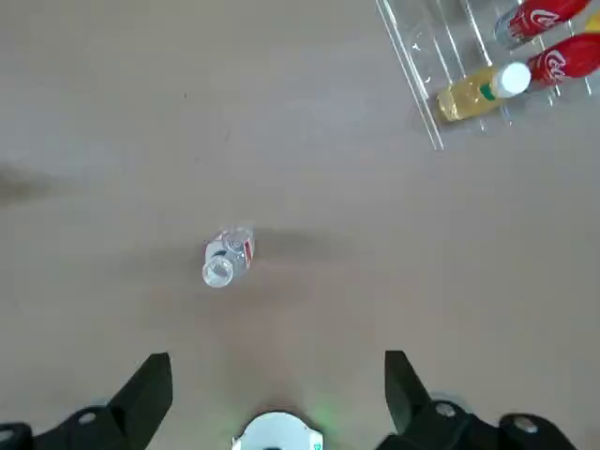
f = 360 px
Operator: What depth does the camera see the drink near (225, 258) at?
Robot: About 50.8 cm.
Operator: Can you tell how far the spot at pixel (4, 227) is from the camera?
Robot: About 67.6 cm.
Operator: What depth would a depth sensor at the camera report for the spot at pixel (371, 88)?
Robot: About 63.9 cm.
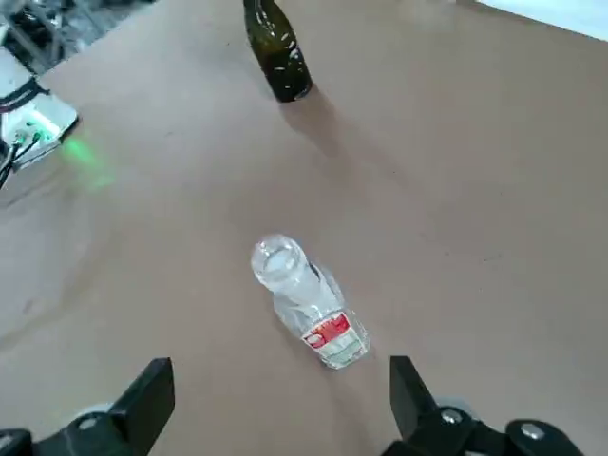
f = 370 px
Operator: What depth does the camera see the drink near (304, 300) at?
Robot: About 29.6 cm.
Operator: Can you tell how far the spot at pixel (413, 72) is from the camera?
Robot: About 67.2 cm.
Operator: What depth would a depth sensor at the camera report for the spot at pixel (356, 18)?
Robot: About 86.8 cm.
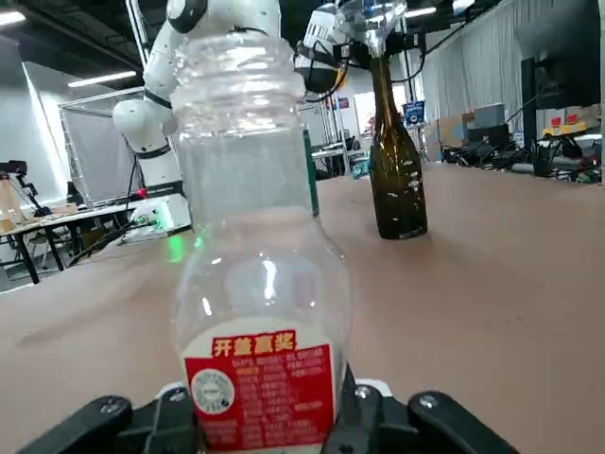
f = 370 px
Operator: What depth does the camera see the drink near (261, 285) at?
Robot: About 9.7 cm.
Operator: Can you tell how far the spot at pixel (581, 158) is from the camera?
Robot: About 90.3 cm.
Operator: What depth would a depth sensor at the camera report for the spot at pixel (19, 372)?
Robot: About 40.7 cm.
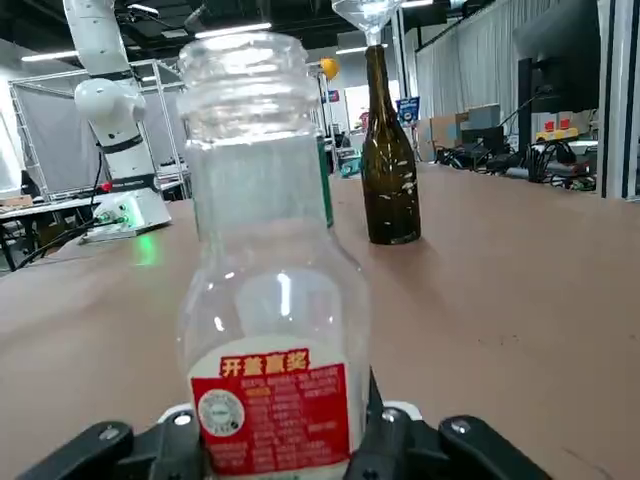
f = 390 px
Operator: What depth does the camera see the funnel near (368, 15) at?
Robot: About 56.3 cm.
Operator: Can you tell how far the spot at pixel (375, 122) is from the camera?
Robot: About 58.5 cm.
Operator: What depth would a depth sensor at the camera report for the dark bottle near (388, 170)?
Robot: About 58.1 cm.
